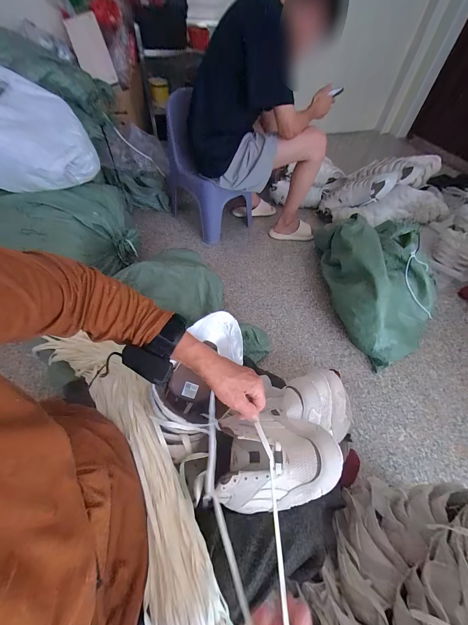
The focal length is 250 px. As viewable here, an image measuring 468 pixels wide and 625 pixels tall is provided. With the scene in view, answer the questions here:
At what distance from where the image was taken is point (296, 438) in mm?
375

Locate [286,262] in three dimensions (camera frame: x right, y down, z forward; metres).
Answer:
(0.276, -0.267, 1.301)

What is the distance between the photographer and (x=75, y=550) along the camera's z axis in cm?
23.6

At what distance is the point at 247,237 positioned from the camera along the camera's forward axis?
1409mm

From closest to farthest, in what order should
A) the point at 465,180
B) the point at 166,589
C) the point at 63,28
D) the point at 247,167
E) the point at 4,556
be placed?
the point at 4,556 < the point at 166,589 < the point at 247,167 < the point at 63,28 < the point at 465,180

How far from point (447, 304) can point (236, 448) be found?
4.190 ft

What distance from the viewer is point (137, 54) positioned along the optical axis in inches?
57.13

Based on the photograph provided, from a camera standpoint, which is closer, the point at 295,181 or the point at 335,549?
the point at 335,549

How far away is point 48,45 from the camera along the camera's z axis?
1488 millimetres

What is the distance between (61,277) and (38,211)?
2.872 ft

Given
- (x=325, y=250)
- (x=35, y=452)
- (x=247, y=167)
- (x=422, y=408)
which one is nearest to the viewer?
(x=35, y=452)

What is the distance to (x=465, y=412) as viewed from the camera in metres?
0.888

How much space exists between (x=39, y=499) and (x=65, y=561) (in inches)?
2.32

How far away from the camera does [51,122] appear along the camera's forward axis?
2.983ft

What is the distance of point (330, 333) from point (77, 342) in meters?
0.930

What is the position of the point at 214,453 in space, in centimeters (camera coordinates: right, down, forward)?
(-3.2, 22.8, 39.9)

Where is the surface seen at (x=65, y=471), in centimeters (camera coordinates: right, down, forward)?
(-18.2, 17.2, 26.6)

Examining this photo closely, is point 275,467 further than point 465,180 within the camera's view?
No

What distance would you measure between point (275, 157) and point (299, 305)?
635 mm

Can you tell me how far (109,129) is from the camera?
1.299 m

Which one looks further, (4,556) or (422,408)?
(422,408)

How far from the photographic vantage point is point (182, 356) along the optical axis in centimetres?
34.7

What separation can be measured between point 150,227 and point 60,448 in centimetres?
129.7
